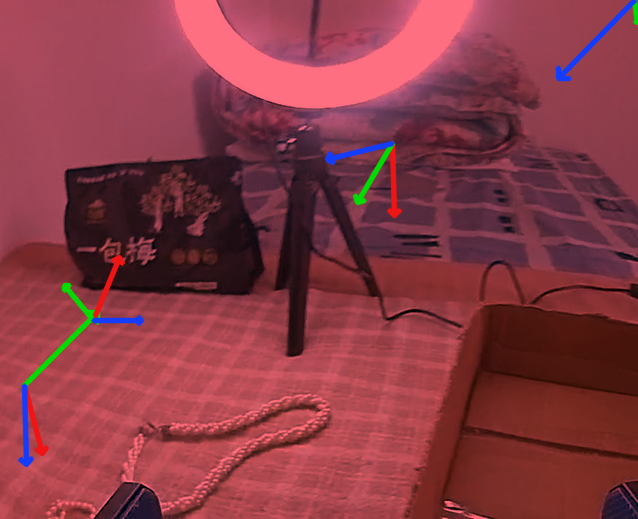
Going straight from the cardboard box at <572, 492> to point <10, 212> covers 79.0cm.
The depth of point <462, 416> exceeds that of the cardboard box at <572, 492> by 7.1cm.
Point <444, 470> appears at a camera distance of 29.2cm.
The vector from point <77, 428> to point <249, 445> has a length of 14.7cm.
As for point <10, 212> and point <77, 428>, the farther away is point <10, 212>.
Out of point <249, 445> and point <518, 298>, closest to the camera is point <249, 445>.
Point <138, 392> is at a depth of 41.1cm.
